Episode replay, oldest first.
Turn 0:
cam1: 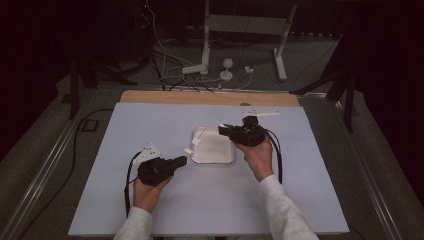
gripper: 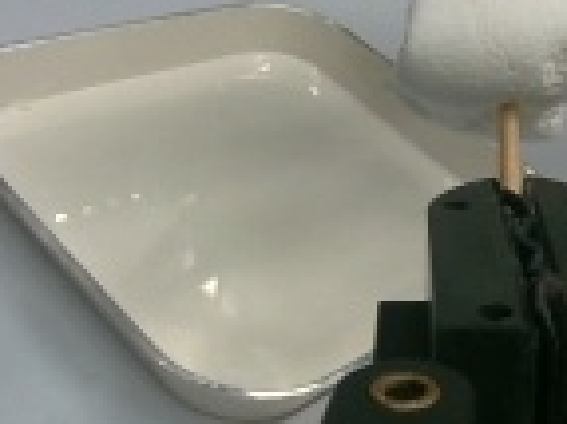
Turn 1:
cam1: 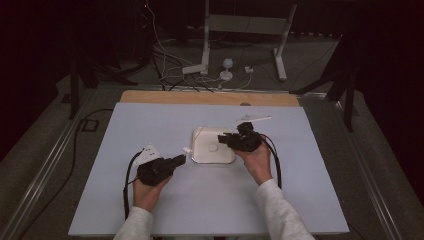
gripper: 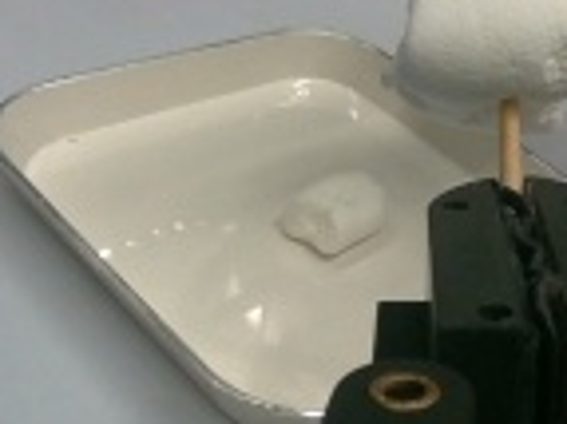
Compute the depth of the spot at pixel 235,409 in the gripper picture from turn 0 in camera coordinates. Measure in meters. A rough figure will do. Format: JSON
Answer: {"value_m": 0.20}
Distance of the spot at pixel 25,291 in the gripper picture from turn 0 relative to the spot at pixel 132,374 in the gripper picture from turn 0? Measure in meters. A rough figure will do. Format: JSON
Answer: {"value_m": 0.04}
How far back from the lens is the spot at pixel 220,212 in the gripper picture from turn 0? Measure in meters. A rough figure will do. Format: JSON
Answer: {"value_m": 0.27}
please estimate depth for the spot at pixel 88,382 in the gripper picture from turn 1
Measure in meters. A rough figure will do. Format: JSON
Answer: {"value_m": 0.22}
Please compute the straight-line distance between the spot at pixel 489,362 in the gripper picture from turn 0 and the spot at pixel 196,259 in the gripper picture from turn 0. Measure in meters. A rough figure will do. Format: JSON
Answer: {"value_m": 0.18}
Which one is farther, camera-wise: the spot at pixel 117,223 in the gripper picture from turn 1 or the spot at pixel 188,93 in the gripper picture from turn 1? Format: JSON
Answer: {"value": "spot at pixel 188,93 in the gripper picture from turn 1"}
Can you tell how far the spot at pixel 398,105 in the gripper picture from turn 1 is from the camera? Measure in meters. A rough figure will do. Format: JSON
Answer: {"value_m": 0.32}
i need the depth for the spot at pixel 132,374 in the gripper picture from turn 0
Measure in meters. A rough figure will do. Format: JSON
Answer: {"value_m": 0.22}
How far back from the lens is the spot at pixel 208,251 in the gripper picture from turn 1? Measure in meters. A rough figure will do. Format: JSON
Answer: {"value_m": 0.26}
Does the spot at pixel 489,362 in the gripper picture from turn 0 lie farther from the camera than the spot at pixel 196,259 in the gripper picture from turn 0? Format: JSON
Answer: {"value": false}
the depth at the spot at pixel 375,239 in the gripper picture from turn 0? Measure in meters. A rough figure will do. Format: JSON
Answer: {"value_m": 0.27}
